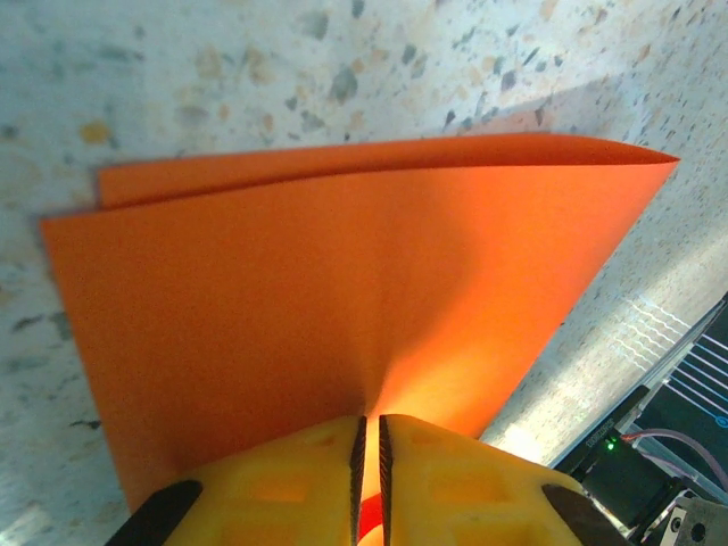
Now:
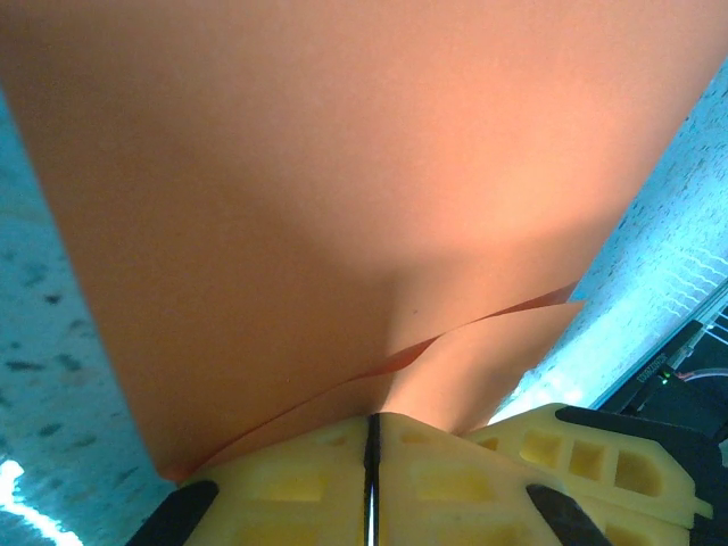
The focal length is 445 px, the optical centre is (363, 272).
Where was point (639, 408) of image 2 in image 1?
[588, 471]
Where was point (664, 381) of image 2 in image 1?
[611, 446]
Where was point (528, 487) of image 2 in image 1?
on the gripper
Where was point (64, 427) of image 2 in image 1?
out of view
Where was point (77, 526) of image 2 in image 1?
out of view
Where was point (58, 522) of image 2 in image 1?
out of view
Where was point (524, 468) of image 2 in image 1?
on the gripper
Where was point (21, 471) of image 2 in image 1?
out of view
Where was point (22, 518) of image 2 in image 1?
out of view
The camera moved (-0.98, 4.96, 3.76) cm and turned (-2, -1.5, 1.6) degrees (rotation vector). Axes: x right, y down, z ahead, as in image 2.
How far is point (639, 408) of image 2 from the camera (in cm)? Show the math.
Same point in image 1: (588, 471)
Lens distortion: small
With the camera's turn undone = (588, 471) rotated by (2, 1.5, -1.6) degrees = (605, 449)
Shift in y = 449 - 408 = 41 px
Pixels from centre = 449 - 272 = 177 px
Depth = (focal length * move down - pixels from centre * move ahead) / shift = (445 * 4.96 - 177 * 3.76) / 41 = (2207.2 - 665.52) / 41 = 1541.68 / 41 = 37.6 cm
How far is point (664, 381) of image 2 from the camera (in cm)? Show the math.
Same point in image 1: (611, 446)
Lens distortion: small
With the camera's turn undone = (611, 446) rotated by (2, 1.5, -1.6) degrees = (628, 424)
Shift in y = 424 - 381 = 43 px
Pixels from centre = 424 - 272 = 152 px
Depth = (focal length * move down - pixels from centre * move ahead) / shift = (445 * 4.96 - 152 * 3.76) / 43 = (2207.2 - 571.52) / 43 = 1635.68 / 43 = 38.0 cm
